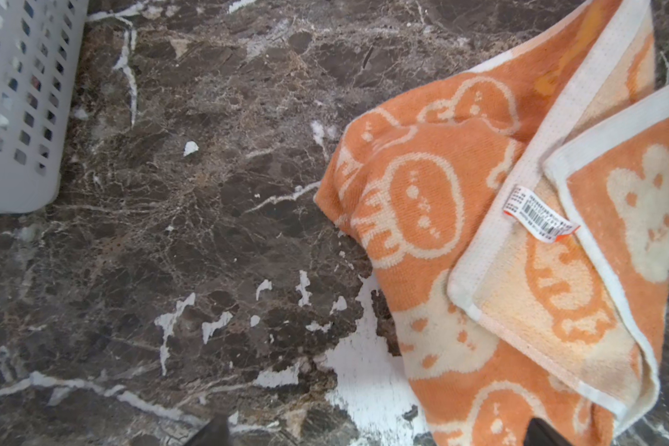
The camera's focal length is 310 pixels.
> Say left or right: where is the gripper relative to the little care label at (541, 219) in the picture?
Left
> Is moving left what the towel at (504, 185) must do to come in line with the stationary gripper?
Yes
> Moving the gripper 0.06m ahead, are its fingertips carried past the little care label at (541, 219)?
No
